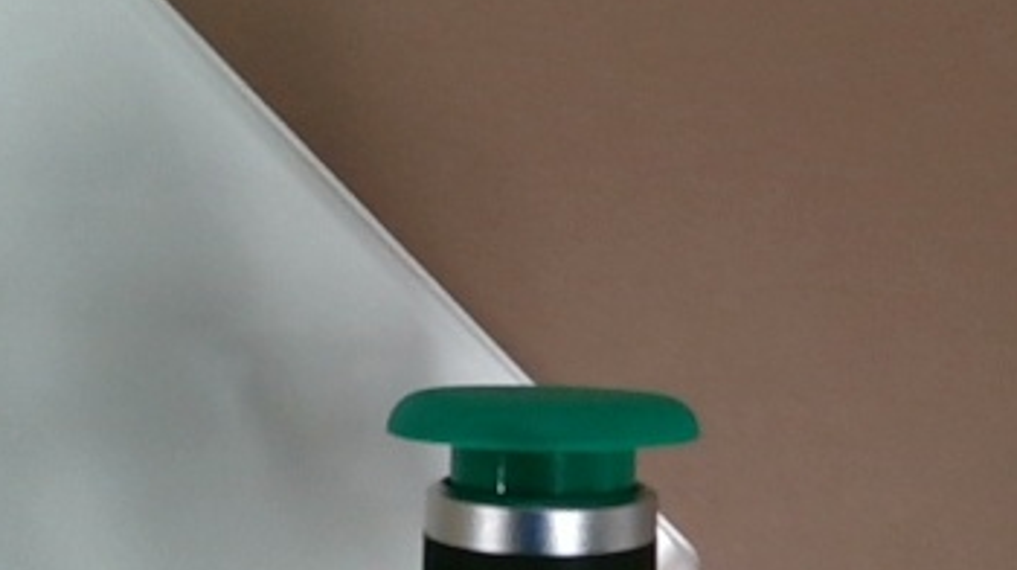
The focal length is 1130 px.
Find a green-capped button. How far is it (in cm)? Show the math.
Location: (559, 446)
Edges: (543, 388), (543, 504)
Span in the image = 504 - 388 = 116 px
Physical span ≈ 1.4 cm
Distance = focal length × physical span / span in the image = 1130 × 1.4 / 116 = 13.6 cm
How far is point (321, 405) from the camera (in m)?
0.29
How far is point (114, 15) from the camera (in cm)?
29.1
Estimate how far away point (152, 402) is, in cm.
29.0
